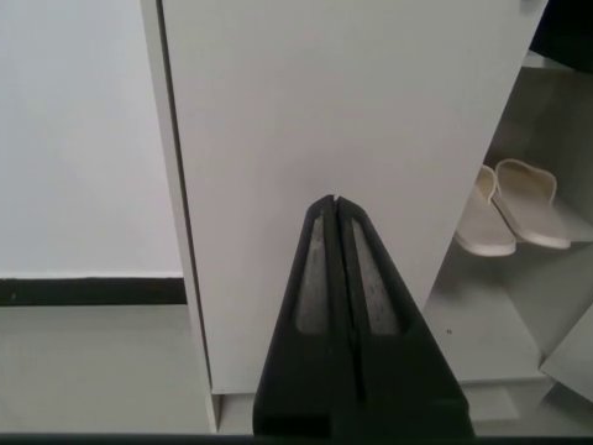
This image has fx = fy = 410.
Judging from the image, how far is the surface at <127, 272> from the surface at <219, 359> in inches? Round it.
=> 13 in
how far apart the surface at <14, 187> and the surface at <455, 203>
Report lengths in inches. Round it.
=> 22 in
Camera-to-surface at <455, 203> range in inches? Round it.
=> 12 in
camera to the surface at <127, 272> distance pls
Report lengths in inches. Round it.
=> 26 in
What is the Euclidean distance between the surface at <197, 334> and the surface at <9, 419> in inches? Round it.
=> 15 in
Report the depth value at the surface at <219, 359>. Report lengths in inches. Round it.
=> 16 in
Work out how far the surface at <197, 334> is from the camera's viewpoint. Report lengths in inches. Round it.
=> 15 in
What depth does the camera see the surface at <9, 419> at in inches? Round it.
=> 22 in
